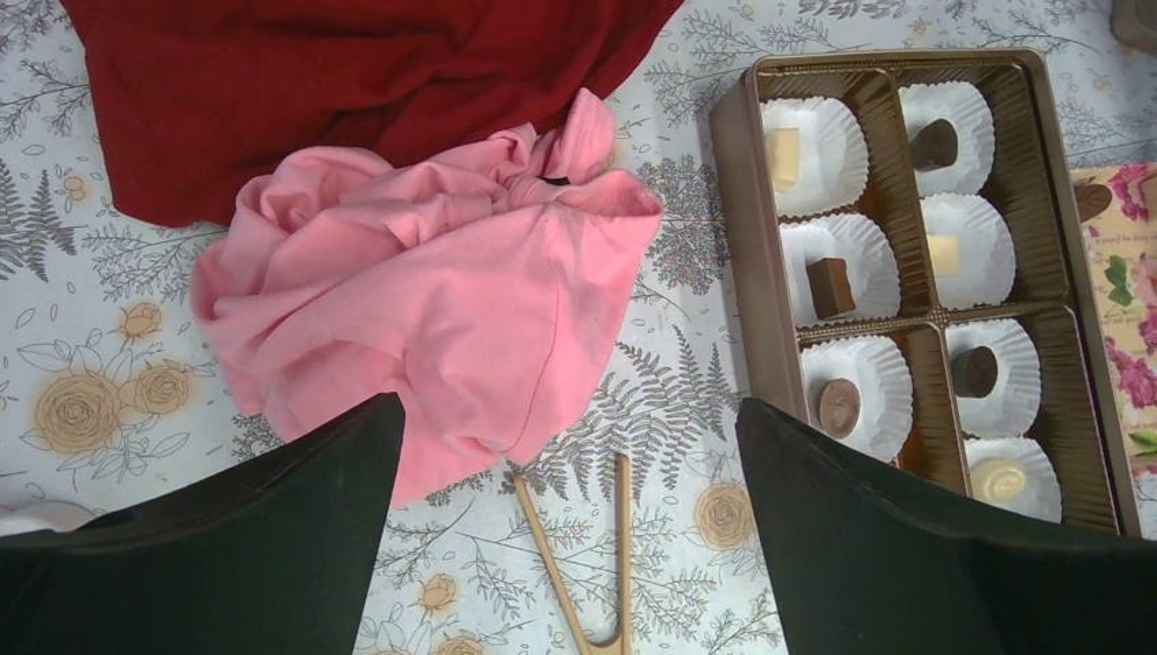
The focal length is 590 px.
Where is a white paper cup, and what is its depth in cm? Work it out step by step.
Pixel: (830, 187)
Edge pixels: (808, 98), (826, 210)
Span in pixels = sqrt((826 - 808)^2 + (210 - 98)^2) = 113 px
Real span ≈ 7.3 cm
Distance = focal length * real span / span in pixels = 590 * 7.3 / 113 = 38.1 cm
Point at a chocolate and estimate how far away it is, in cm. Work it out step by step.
Pixel: (933, 143)
Edge pixels: (929, 125), (939, 168)
Span in pixels = sqrt((939 - 929)^2 + (168 - 125)^2) = 44 px
Real span ≈ 2.9 cm
Distance = focal length * real span / span in pixels = 590 * 2.9 / 44 = 38.9 cm
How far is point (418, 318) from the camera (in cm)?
26.8
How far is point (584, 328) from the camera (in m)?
0.30
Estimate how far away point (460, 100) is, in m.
0.33
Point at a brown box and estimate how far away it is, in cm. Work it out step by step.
Pixel: (857, 78)
Edge pixels: (743, 337), (1087, 269)
Span in pixels = sqrt((1087 - 743)^2 + (337 - 269)^2) = 351 px
Real span ≈ 21.2 cm
Distance = focal length * real span / span in pixels = 590 * 21.2 / 351 = 35.6 cm
